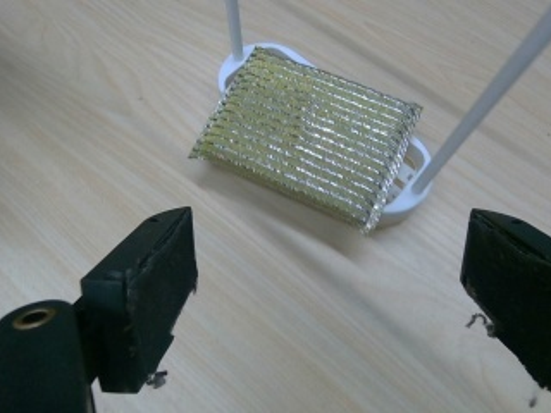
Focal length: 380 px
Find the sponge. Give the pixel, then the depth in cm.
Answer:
(310, 133), 23 cm
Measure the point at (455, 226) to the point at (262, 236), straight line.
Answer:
13 cm
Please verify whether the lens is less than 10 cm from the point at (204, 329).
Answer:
nope
